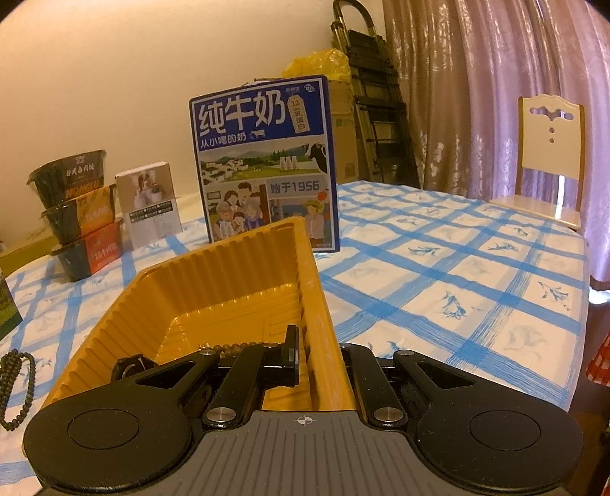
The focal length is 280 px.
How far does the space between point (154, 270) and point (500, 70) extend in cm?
169.9

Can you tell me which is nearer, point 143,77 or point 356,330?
point 356,330

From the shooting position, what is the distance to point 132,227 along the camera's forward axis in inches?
21.94

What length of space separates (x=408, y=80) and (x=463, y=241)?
1.60 meters

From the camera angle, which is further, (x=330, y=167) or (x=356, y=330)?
(x=330, y=167)

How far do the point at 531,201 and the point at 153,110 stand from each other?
1.71 m

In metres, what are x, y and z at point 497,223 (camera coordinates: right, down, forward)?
(0.416, -0.087, 0.509)

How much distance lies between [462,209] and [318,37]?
1.38 m

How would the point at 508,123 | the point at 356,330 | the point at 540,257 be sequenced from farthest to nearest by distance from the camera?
the point at 508,123 → the point at 540,257 → the point at 356,330

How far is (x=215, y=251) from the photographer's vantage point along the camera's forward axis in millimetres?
270

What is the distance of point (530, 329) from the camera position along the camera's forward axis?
0.21m

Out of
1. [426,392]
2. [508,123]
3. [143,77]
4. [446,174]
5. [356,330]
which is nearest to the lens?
[426,392]

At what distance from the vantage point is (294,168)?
16.02 inches

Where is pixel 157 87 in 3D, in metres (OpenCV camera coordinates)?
(-0.633, -0.757, 0.939)

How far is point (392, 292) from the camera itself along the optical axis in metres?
0.32

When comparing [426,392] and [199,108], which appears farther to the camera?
[199,108]

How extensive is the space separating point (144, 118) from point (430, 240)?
1.17 metres

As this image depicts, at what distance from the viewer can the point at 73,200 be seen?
412mm

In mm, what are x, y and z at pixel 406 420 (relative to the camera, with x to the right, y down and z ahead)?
(22, 34, 53)

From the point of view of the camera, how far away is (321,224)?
0.43m

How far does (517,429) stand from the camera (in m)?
0.04

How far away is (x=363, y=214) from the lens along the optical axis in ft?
2.06

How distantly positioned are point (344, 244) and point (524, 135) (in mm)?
1247
